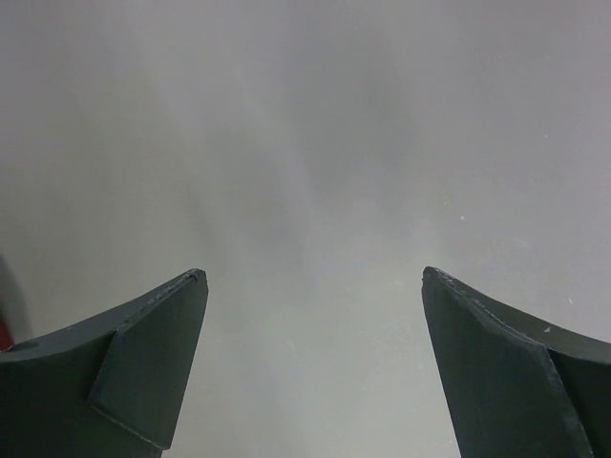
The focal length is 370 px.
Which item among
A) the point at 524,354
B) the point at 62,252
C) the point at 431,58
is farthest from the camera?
the point at 62,252

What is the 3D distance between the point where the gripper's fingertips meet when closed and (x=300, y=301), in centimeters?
12.3

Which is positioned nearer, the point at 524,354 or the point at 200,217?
the point at 524,354

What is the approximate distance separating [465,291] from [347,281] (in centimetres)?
15.3

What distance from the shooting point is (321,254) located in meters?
0.262

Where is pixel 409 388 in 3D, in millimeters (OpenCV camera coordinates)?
(73, 118, 274)

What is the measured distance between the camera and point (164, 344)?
109 mm

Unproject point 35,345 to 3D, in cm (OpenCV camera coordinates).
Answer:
(-5.5, 2.3, 7.4)

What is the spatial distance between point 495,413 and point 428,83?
211 millimetres

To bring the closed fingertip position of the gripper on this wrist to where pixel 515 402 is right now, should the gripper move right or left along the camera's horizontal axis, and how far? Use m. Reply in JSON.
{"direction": "right", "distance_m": 0.043}

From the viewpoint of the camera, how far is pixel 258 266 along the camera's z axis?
0.266m

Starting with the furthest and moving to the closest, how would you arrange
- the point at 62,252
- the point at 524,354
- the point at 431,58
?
the point at 62,252 → the point at 431,58 → the point at 524,354

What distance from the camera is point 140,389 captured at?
94mm

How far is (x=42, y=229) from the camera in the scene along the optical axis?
0.269m

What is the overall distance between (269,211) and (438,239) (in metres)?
0.118

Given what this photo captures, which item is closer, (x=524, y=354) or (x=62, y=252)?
(x=524, y=354)

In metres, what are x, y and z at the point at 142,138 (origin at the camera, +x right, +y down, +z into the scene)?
(-0.116, -0.063, 0.257)

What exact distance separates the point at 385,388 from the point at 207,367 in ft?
0.437

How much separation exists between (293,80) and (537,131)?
0.541 feet

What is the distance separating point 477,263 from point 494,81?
122 millimetres

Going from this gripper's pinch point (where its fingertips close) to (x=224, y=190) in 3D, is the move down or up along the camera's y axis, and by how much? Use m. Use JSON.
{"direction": "up", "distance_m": 0.046}

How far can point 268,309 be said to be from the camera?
0.270 metres

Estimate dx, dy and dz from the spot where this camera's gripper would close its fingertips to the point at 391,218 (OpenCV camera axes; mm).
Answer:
(55, -27, 107)

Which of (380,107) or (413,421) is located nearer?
(380,107)

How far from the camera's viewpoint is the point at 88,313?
0.277m

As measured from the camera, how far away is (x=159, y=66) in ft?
0.817

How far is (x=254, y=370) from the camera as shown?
0.910 feet
